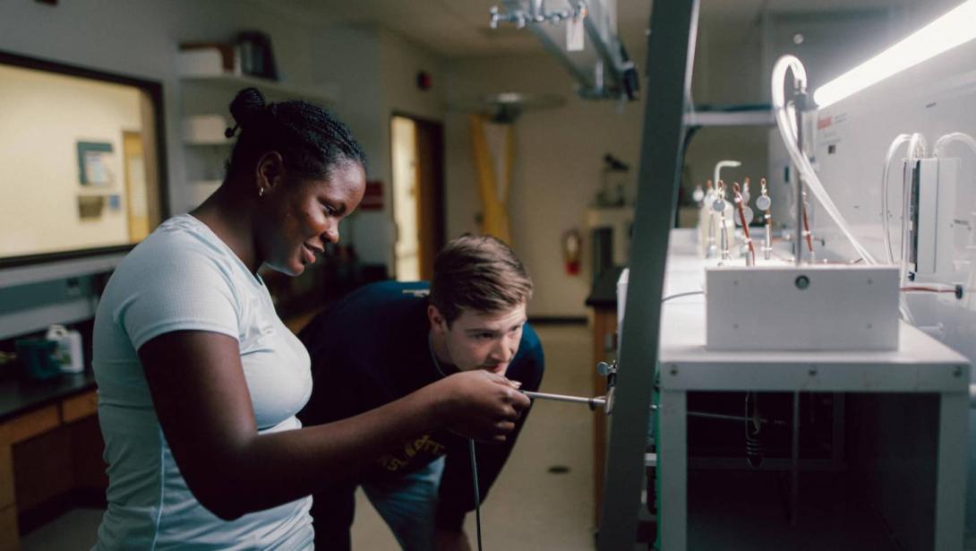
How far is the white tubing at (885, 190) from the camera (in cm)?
141.9
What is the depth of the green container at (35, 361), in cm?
283.2
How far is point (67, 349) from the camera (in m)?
2.92
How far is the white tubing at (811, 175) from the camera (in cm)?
97.2
